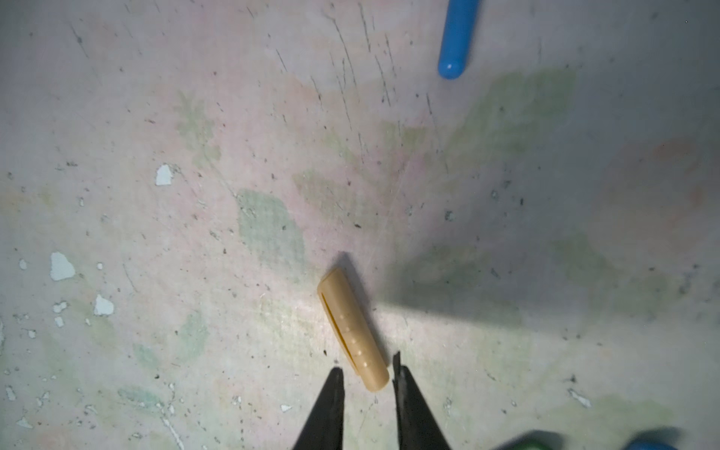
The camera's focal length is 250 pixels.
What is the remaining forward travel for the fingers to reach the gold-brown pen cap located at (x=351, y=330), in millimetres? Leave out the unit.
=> 30
